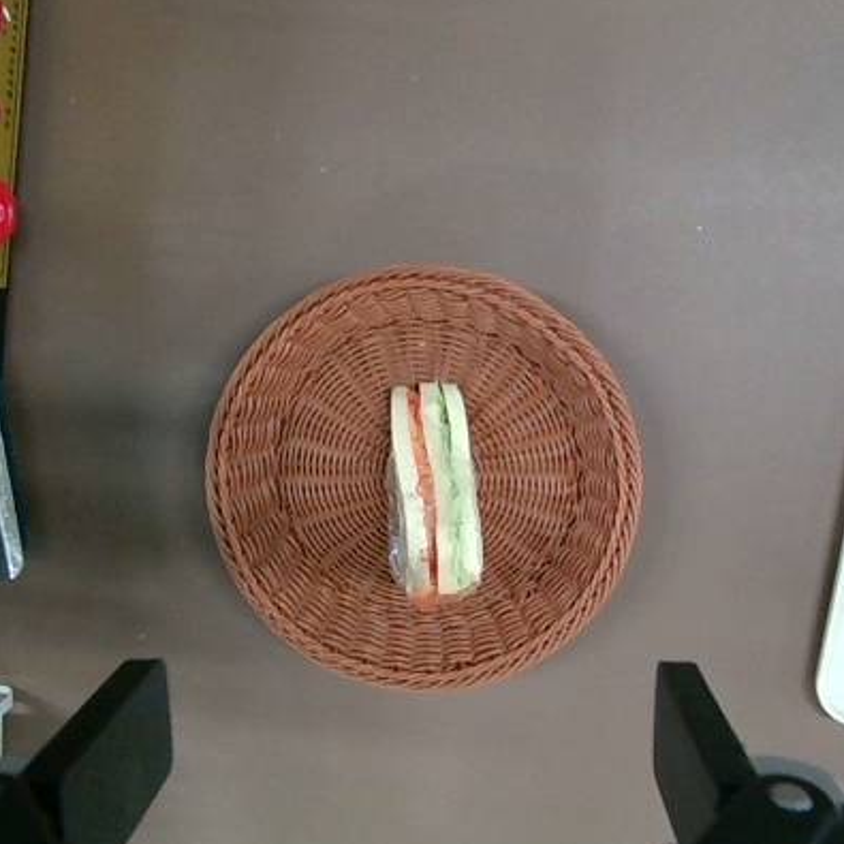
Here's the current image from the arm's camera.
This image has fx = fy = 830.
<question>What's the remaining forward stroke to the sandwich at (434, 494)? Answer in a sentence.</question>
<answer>Along the tool axis, the sandwich at (434, 494) sits beyond the tool tip by 34.8 centimeters.</answer>
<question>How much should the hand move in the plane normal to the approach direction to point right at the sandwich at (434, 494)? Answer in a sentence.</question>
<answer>Aligning the claw with the sandwich at (434, 494) in the gripper frame takes 1.4 centimeters to the left and 5.9 centimeters down.</answer>
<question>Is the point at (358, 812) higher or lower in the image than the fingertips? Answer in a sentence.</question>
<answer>The point at (358, 812) is lower in the image.</answer>
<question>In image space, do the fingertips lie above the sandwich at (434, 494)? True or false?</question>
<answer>False.</answer>
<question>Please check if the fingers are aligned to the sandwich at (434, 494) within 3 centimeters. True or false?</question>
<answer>False</answer>
